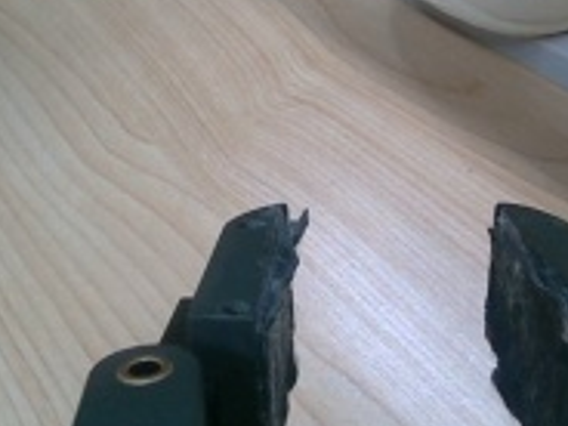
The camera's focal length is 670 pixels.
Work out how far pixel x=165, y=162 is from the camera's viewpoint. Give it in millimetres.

approx. 233 millimetres

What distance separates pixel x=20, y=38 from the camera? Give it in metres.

approx. 0.295 metres

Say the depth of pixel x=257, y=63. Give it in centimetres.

approx. 25.3 centimetres

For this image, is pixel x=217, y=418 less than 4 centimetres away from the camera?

no

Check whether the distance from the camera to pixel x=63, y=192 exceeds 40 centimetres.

no

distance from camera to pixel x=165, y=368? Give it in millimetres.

approx. 71 millimetres

